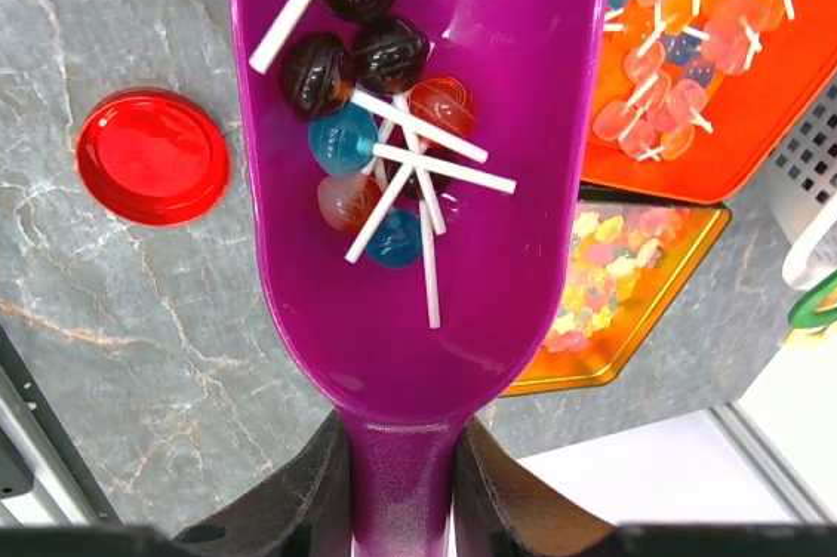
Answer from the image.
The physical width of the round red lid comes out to 0.066 m.
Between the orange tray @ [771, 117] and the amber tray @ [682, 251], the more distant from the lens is the amber tray.
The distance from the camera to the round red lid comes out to 0.268 m.
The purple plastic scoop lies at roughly 0.129 m from the camera.
